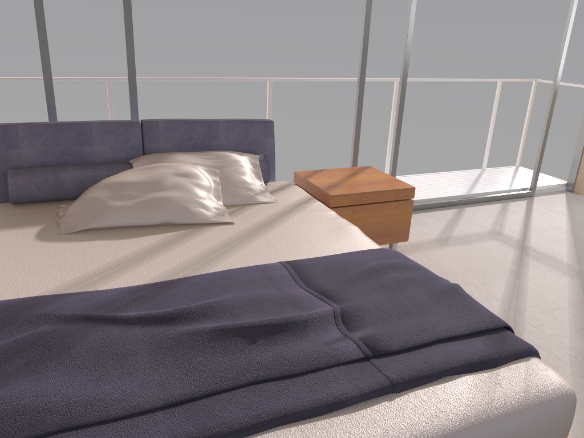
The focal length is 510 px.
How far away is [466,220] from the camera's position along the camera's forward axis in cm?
441

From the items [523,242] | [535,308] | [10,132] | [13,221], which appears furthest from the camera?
[523,242]

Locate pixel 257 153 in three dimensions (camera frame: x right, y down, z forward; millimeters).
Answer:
(-224, -424, 3285)

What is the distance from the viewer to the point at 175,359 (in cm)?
146

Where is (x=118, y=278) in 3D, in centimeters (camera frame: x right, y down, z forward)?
(-67, 23, 197)

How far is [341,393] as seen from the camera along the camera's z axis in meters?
1.36

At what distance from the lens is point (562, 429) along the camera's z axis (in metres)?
1.48

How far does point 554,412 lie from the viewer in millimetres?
1435

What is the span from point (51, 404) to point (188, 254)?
3.28ft

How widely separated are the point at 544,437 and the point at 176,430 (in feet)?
3.37

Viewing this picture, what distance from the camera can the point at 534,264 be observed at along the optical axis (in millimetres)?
3605

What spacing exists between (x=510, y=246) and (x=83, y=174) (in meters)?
3.08

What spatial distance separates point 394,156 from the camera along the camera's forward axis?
434 cm

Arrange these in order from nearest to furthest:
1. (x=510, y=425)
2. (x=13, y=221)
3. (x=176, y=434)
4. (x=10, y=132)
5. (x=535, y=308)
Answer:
(x=176, y=434) < (x=510, y=425) < (x=13, y=221) < (x=10, y=132) < (x=535, y=308)

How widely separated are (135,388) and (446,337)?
0.96 meters

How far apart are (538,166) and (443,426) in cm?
439

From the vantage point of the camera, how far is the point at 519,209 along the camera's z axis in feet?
15.6

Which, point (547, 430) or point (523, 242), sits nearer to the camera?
point (547, 430)

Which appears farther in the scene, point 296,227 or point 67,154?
point 67,154

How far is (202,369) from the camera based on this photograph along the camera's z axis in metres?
1.43

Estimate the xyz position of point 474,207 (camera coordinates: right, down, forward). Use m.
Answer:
(1.71, -0.11, 4.76)

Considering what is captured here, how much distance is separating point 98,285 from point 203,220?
71cm

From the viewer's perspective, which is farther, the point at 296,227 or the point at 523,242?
the point at 523,242
